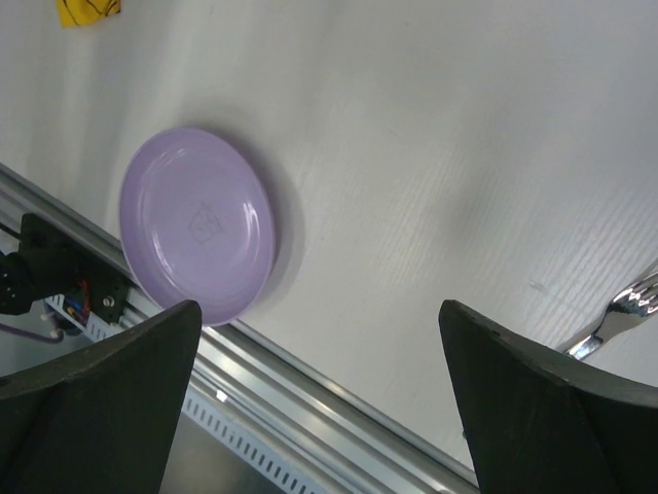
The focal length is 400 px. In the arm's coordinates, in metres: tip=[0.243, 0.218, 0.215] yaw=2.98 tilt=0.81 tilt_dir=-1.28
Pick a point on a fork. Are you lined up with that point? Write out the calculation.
Fork: pixel (633, 306)
Where the gripper would land if it went straight down: (422, 239)
Error right in the image ~ 0.150 m
Error up in the image ~ -0.037 m
Image right, in the arm's axes = (cos(yaw), sin(yaw)) = (cos(2.98), sin(2.98)) = (-0.987, 0.161)
Image up, in the arm's axes = (-sin(yaw), cos(yaw)) = (-0.161, -0.987)
Move = error right * image right + error up * image up = 0.150 * (-0.987, 0.161) + (-0.037) * (-0.161, -0.987) = (-0.142, 0.061) m
Target = tip + move = (0.243, 0.218) + (-0.142, 0.061) = (0.101, 0.279) m
Length of the move = sqrt((-0.142)**2 + 0.061**2) = 0.155 m
Lined up (within 0.02 m)? 0.155 >= 0.02, so no
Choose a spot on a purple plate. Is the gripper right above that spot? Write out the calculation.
Purple plate: pixel (195, 213)
Where the gripper would land if it went straight down: (422, 239)
Error right in the image ~ -0.237 m
Error up in the image ~ 0.011 m
Image right, in the arm's axes = (cos(yaw), sin(yaw)) = (cos(2.98), sin(2.98)) = (-0.987, 0.161)
Image up, in the arm's axes = (-sin(yaw), cos(yaw)) = (-0.161, -0.987)
Move = error right * image right + error up * image up = -0.237 * (-0.987, 0.161) + 0.011 * (-0.161, -0.987) = (0.232, -0.049) m
Target = tip + move = (0.243, 0.218) + (0.232, -0.049) = (0.475, 0.169) m
Length of the move = sqrt(0.232**2 + (-0.049)**2) = 0.237 m
Lined up (within 0.02 m)? 0.237 >= 0.02, so no
